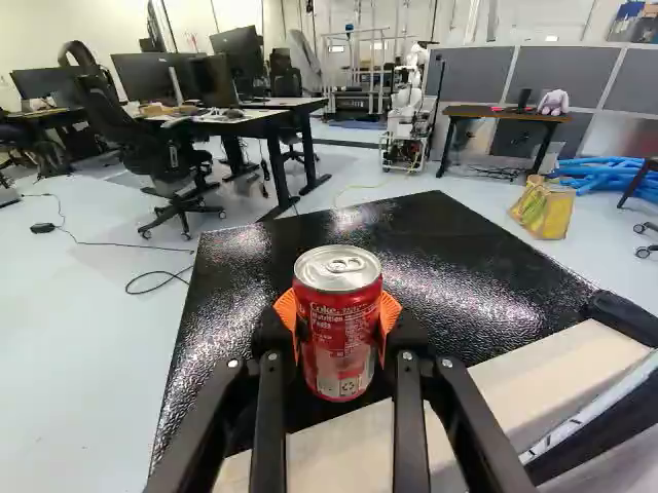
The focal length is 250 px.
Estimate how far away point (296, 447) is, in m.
0.172
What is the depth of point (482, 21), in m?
2.575
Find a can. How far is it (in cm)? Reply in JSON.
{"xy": [336, 282], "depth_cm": 14.7}
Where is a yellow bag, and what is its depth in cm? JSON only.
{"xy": [542, 210], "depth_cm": 174.8}
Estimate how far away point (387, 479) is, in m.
0.157
